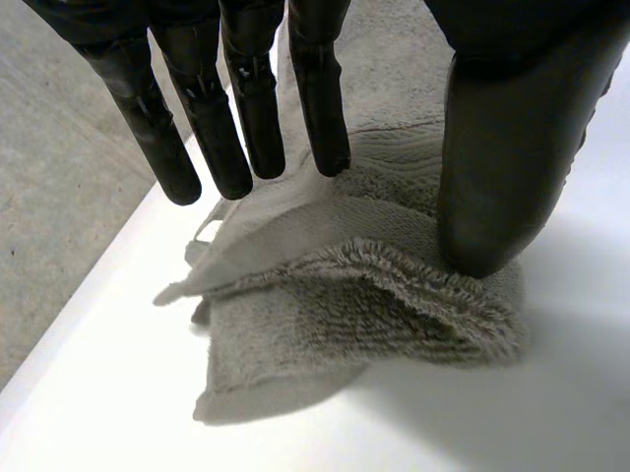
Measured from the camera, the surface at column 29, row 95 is 55.0 centimeters away.
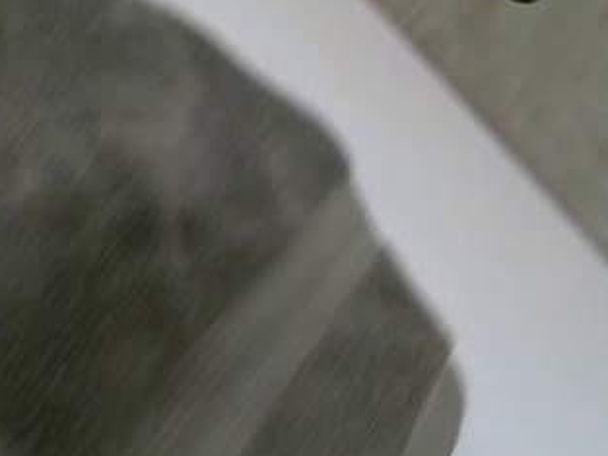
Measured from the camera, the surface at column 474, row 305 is 49.6 centimeters away.
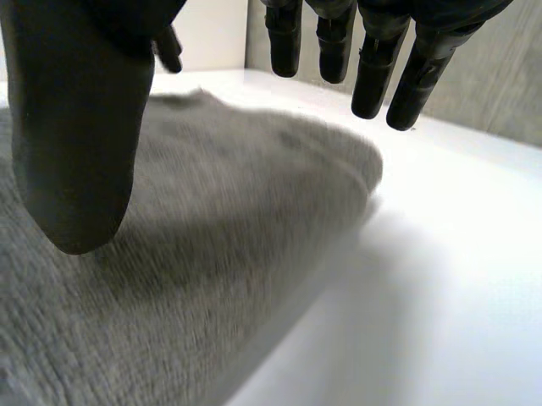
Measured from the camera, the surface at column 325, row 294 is 19.3 centimeters away.
